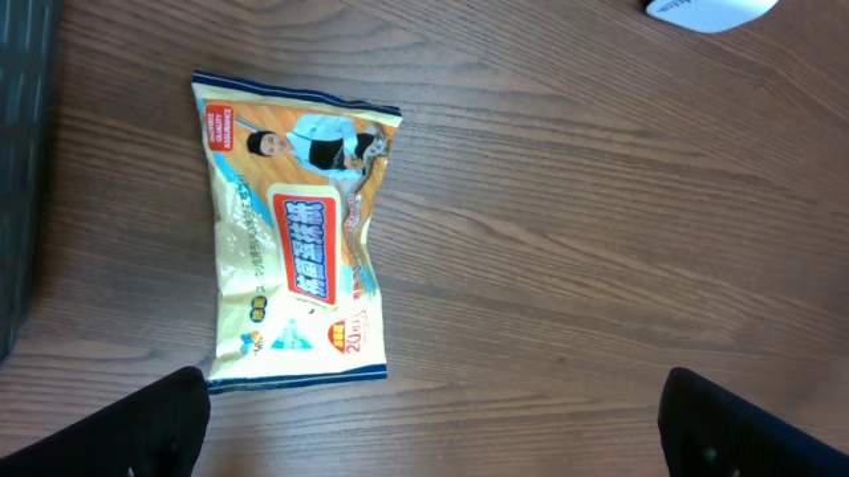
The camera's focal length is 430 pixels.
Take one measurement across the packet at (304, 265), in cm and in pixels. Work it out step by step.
Actual size ≈ 21.8 cm
Edge pixels: (296, 90), (311, 383)
Size in pixels = √((311 − 296)² + (383 − 90)²) = 293 px
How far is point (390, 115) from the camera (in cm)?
31.2
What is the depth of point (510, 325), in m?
0.42
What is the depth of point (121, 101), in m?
0.28
